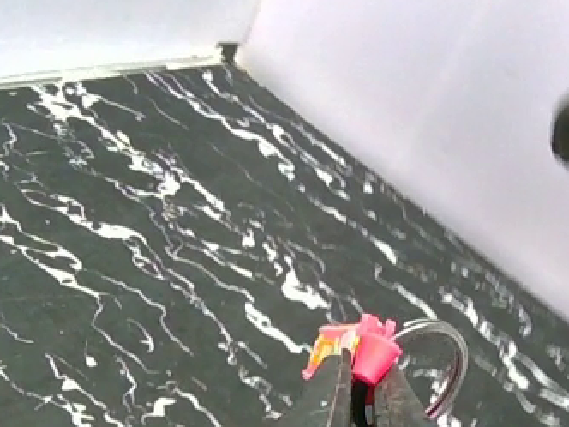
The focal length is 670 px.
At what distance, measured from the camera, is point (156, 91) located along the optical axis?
0.678 metres

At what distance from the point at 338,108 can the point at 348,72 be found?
0.043 m

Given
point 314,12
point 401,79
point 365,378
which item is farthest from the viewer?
point 314,12

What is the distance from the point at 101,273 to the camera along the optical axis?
1.485 feet

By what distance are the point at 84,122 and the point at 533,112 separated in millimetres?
418

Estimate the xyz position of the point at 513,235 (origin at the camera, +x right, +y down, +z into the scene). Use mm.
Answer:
(246, 23, 701)

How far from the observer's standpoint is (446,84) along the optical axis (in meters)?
0.710

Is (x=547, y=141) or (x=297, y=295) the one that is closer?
(x=297, y=295)

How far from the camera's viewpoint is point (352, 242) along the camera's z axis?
59.6 centimetres

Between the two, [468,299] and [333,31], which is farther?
[333,31]

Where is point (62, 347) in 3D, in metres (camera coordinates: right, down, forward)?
(-0.125, 0.077, 0.394)

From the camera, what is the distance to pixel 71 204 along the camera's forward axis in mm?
498

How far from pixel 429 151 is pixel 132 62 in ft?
1.042

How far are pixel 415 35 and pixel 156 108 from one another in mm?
279

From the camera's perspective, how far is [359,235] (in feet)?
1.993

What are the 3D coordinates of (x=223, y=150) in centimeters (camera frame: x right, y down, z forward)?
(-5.4, -5.7, 64.0)

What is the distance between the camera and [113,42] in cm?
69.2

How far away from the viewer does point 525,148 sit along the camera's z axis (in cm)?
67.3

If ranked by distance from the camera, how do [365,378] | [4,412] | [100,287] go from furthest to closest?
[100,287], [4,412], [365,378]

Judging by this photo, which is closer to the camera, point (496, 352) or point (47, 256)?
point (47, 256)

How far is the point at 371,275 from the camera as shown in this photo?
0.566m

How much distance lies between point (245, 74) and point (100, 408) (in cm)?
49.9

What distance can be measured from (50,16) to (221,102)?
17.3 cm
